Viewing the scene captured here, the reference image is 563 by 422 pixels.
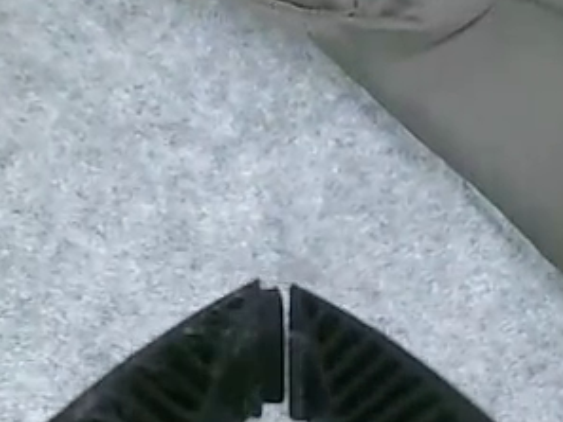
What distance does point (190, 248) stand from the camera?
22.8 cm

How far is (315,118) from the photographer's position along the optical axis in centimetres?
21.2

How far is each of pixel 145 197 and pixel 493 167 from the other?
8.9 cm

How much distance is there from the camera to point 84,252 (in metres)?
0.229

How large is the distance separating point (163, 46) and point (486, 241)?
0.096m

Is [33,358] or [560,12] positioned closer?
[560,12]

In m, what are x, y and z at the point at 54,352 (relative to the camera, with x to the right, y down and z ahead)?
(-0.062, 0.039, 0.241)

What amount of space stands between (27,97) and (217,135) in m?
0.046

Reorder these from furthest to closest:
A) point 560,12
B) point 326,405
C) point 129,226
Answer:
point 129,226, point 560,12, point 326,405

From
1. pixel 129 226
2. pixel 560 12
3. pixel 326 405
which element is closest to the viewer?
pixel 326 405

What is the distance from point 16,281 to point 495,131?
131 mm

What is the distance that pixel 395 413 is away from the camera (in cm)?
10.4

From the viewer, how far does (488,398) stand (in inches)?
9.59

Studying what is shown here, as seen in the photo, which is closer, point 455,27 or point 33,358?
point 455,27

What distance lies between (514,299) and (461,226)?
1.08 inches

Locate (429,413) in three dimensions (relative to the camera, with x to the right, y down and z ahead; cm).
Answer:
(1.8, 2.4, 10.3)

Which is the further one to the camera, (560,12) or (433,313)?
(433,313)

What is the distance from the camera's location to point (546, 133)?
212mm

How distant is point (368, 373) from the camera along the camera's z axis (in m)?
0.112

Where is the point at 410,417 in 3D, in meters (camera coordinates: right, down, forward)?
(0.015, 0.025, 0.103)

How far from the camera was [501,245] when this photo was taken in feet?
0.737

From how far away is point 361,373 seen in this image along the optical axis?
11.2 centimetres

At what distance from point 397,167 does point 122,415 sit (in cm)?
12.8
